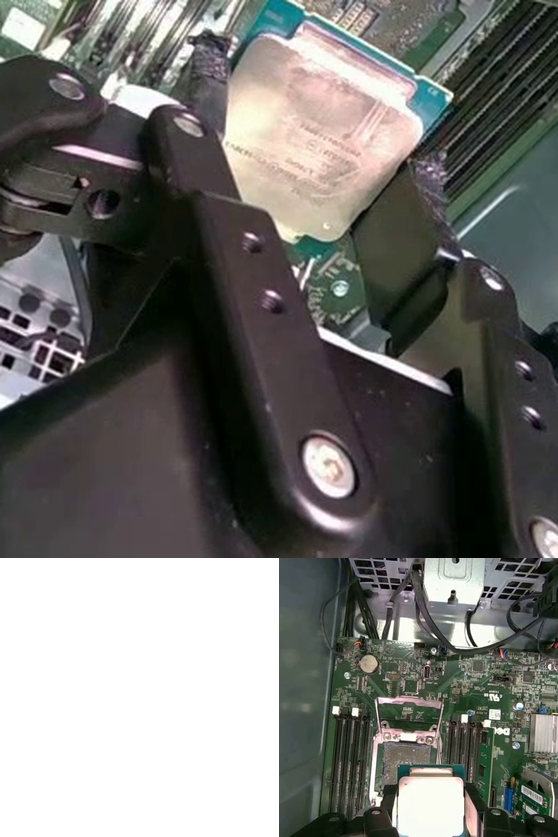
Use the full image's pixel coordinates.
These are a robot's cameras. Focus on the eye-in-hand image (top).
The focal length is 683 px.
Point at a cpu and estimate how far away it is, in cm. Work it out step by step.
Position in the image: (332, 144)
Endpoints: (229, 80), (390, 177)
Size in the image = √((390 − 229)² + (177 − 80)²) = 188 px
Actual size ≈ 4.2 cm
Depth = focal length × actual size / size in the image = 683 × 4.2 / 188 = 15.3 cm
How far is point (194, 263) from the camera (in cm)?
8.3
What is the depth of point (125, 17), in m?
0.237
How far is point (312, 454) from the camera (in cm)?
6.2
